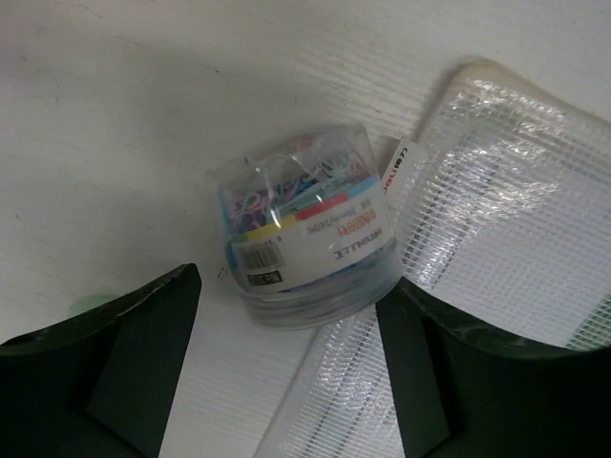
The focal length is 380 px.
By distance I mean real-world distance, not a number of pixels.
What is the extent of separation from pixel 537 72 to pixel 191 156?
139 millimetres

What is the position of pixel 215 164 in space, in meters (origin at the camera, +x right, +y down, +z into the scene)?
(-0.034, -0.028, 0.154)

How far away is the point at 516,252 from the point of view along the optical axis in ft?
0.517

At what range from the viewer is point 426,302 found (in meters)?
0.102

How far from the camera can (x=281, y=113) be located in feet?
0.486

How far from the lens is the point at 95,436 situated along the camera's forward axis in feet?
0.261

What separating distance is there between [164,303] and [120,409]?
0.035m

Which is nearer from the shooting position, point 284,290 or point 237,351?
point 284,290

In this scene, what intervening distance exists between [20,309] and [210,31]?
153 millimetres

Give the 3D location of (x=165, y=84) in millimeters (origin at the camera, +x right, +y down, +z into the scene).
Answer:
(-52, -58, 146)

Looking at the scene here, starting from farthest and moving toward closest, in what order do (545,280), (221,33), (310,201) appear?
(545,280), (221,33), (310,201)

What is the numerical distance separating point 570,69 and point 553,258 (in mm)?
75

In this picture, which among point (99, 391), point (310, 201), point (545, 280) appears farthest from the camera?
point (545, 280)

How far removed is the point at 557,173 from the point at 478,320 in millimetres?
94

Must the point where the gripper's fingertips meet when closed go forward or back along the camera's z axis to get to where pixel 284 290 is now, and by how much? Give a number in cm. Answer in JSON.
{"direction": "back", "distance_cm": 3.5}

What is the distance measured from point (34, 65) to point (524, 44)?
7.41 inches

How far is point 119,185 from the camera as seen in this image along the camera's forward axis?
0.158 metres

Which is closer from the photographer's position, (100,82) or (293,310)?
(293,310)

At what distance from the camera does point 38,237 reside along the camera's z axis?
0.165 meters

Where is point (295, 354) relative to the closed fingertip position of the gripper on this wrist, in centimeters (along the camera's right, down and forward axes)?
(0.4, 4.1, 2.8)

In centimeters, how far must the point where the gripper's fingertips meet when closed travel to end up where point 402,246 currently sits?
5.1

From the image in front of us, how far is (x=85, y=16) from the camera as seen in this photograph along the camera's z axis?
0.140 meters

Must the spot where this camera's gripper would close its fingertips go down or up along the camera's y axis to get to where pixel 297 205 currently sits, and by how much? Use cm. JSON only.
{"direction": "up", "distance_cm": 2.5}

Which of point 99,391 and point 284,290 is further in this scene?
point 284,290

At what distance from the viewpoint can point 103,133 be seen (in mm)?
152

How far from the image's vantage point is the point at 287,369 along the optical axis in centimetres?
18.0

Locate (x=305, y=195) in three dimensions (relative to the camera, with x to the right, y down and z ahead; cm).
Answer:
(0.2, -1.1, 11.5)
